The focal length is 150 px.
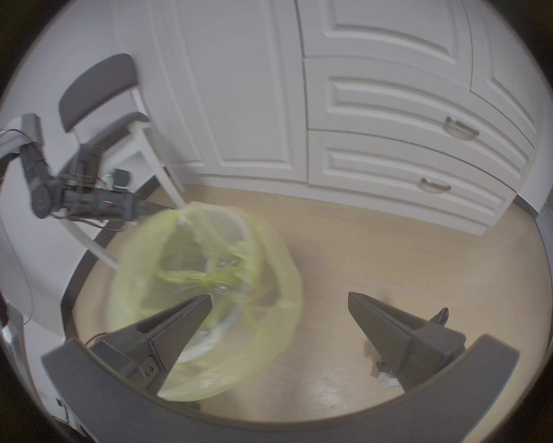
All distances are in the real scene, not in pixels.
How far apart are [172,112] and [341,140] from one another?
2.040 ft

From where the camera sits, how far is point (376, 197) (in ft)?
1.42

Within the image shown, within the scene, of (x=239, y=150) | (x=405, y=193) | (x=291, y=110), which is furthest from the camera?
(x=239, y=150)

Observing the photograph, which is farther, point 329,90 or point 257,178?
point 257,178

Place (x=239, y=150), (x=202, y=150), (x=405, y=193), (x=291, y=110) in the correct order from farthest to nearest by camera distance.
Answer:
(x=202, y=150) > (x=239, y=150) > (x=405, y=193) > (x=291, y=110)

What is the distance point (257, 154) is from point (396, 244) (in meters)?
0.53

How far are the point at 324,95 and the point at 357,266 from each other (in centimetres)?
43.6

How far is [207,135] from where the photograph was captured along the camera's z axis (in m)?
0.48

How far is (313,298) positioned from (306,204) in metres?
0.33

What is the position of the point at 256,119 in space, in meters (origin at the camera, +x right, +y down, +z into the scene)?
(-0.057, -0.298, 0.379)

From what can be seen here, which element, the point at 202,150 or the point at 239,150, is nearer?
the point at 239,150

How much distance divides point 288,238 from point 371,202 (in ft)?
1.02

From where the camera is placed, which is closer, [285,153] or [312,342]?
[312,342]

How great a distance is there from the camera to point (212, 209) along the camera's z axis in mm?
212

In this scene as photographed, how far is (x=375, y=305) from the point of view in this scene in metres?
0.07

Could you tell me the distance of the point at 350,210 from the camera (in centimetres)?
49.8

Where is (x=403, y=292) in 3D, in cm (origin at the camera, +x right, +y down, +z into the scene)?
(32.8, 18.1, 29.1)

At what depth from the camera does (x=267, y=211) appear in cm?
55.0

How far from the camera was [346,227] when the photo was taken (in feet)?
1.49

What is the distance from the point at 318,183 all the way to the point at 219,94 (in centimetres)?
42.1

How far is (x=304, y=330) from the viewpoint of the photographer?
0.944 ft

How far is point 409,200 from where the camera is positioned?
37.5 centimetres

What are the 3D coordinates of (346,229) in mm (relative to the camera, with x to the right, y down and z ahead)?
(226, 22, 449)
